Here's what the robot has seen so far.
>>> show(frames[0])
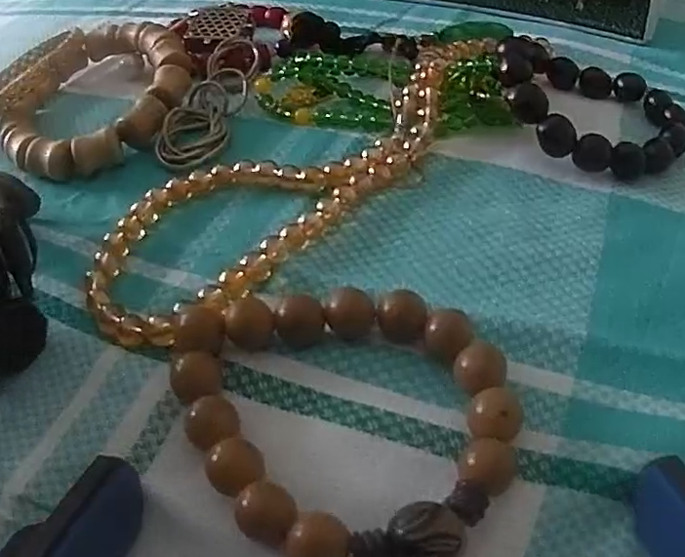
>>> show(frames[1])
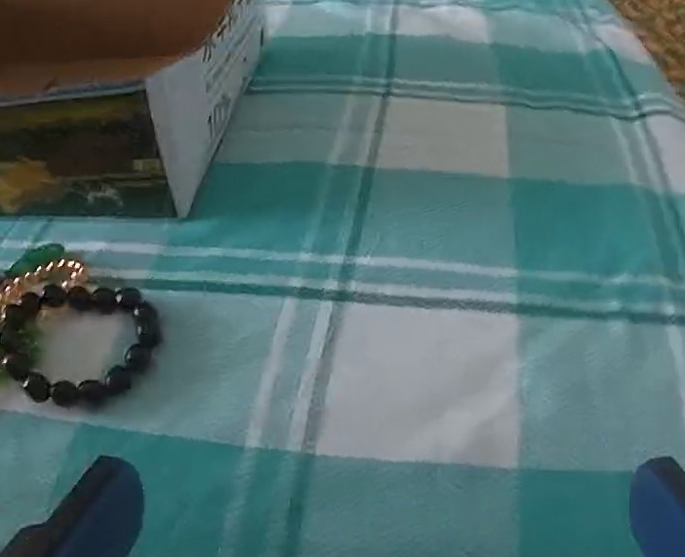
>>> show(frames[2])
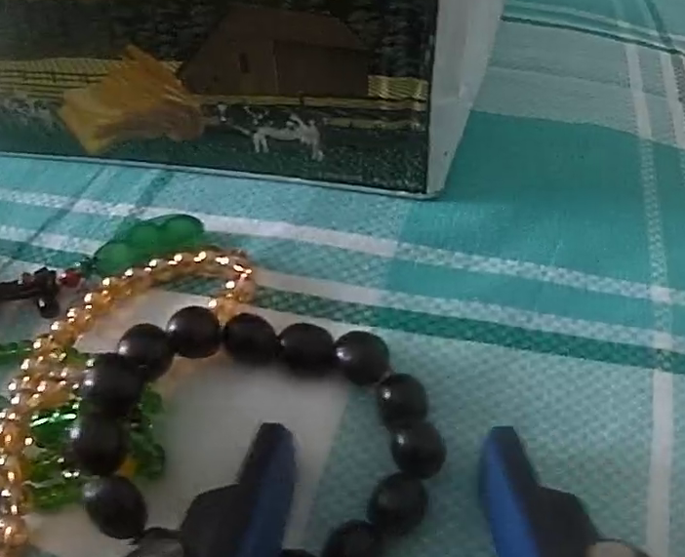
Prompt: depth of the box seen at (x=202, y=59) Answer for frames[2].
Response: It's roughly 15 cm from the lens.

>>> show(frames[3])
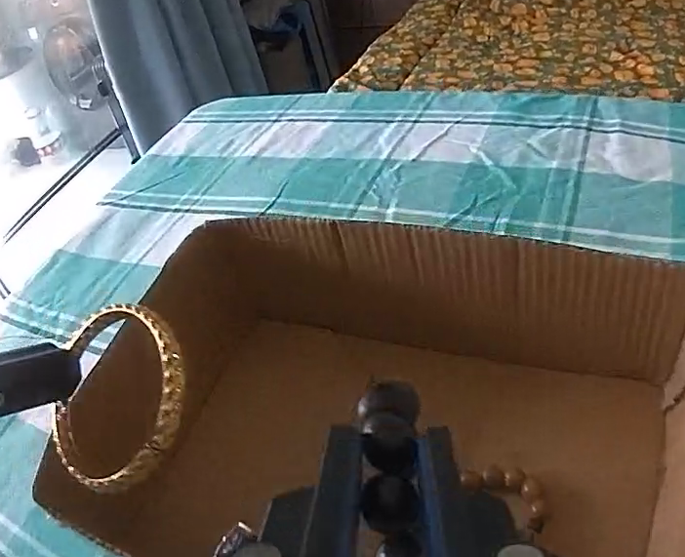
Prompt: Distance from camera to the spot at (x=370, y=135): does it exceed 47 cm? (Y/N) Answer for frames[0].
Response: N

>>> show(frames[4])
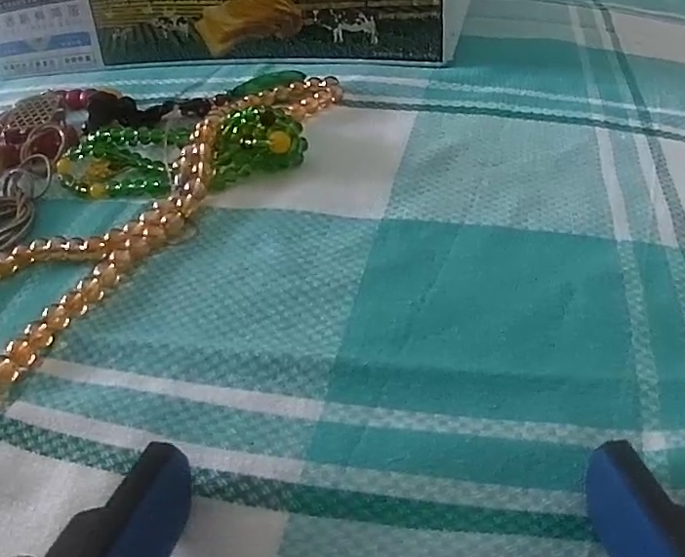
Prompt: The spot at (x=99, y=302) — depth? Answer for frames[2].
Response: About 15 cm.

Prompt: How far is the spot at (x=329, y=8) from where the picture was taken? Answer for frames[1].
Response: Roughly 50 cm.

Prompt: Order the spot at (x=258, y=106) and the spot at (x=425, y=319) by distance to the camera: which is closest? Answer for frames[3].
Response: The nearer one is the spot at (x=425, y=319).

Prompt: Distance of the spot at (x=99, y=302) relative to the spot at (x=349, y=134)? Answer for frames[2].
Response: Best guess: 8 cm.

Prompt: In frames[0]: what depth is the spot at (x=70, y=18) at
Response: Depth: 30 cm.

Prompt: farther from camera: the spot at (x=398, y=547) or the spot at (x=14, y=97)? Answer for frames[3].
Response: The spot at (x=14, y=97), it's more distant.

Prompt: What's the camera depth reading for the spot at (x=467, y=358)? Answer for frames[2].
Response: 14 cm, roughly.

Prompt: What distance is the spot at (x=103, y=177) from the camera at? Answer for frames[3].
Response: 210 cm from the camera.

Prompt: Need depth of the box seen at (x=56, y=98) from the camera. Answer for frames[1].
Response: I'd say 26 cm.

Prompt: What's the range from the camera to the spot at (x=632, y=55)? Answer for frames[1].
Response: About 43 cm.

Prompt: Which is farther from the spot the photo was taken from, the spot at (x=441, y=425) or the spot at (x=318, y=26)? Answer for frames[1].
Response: The spot at (x=318, y=26) lies farther out.

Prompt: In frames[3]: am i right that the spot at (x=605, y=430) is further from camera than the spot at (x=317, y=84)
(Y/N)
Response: N

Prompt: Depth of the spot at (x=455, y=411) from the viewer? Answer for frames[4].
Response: 13 cm, roughly.

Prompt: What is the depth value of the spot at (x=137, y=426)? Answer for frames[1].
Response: About 23 cm from the camera.

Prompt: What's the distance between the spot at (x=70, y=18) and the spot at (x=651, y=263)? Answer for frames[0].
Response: The distance is about 32 cm.

